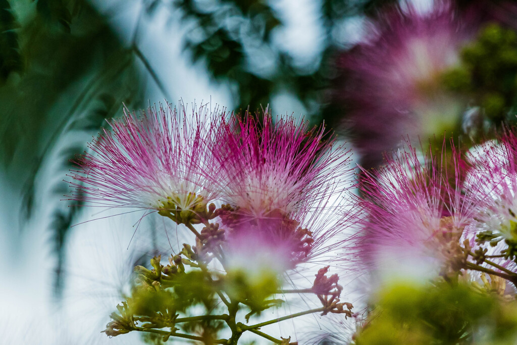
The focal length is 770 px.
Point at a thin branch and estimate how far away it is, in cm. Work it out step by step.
Pixel: (280, 319)
Edge pixels: (242, 328), (323, 308)
Size in pixels = √((323 − 242)² + (328 − 308)²) = 83 px
Real size ≈ 2.5 cm
Depth = focal length × real size ÷ size in pixels = 770 × 2.5 ÷ 83 = 23.2 cm
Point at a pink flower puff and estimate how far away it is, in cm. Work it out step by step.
Pixel: (280, 192)
Edge pixels: (266, 111), (288, 268)
Size in pixels = √((288 − 266)² + (268 − 111)²) = 159 px
Real size ≈ 5.1 cm
Depth = focal length × real size ÷ size in pixels = 770 × 5.1 ÷ 159 = 24.7 cm
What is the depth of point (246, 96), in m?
0.32
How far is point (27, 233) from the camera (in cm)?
31.5
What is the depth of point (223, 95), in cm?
32.4
